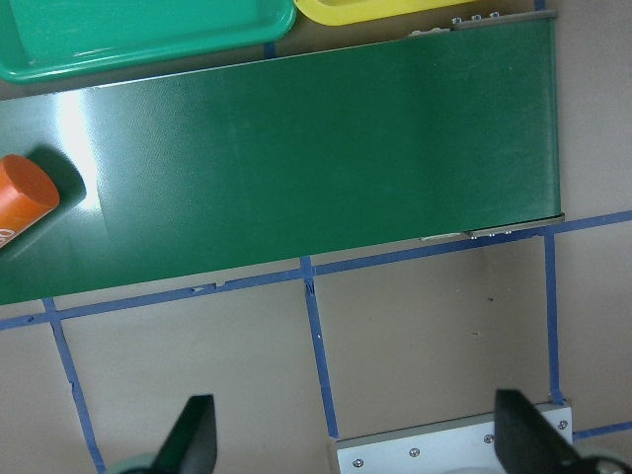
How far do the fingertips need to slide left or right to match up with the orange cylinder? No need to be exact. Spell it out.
left by twenty-one centimetres
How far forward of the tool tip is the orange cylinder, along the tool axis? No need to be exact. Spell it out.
seventeen centimetres
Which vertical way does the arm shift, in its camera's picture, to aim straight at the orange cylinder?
up
